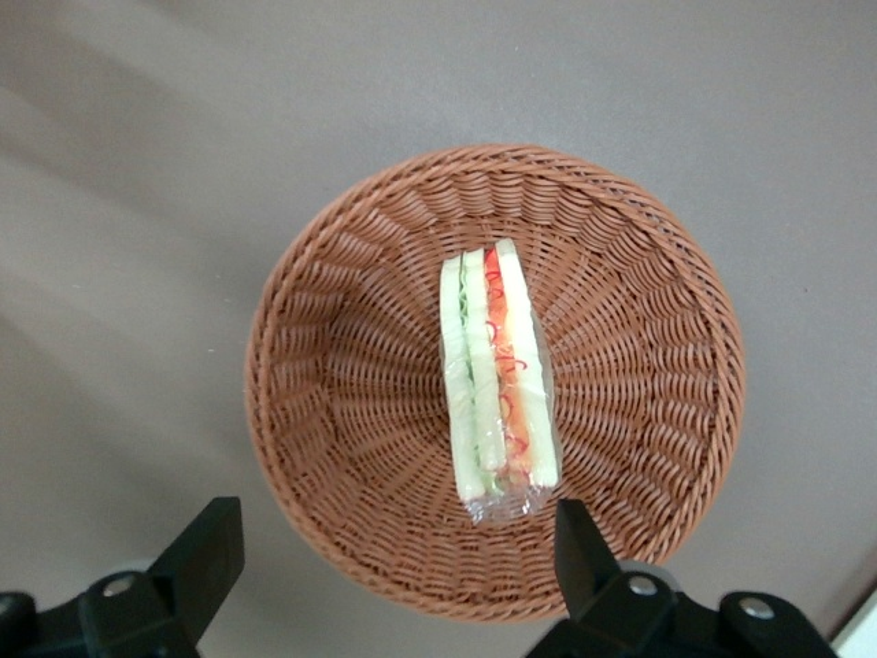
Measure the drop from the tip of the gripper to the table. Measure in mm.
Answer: 206 mm
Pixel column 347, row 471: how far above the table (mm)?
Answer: 15 mm
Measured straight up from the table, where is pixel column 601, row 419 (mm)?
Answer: 17 mm
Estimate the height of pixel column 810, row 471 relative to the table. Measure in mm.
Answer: 0 mm
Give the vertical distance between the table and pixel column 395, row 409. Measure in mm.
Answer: 15 mm
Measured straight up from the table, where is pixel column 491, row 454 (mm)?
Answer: 128 mm
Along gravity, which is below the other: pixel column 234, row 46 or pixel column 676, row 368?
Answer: Pixel column 234, row 46
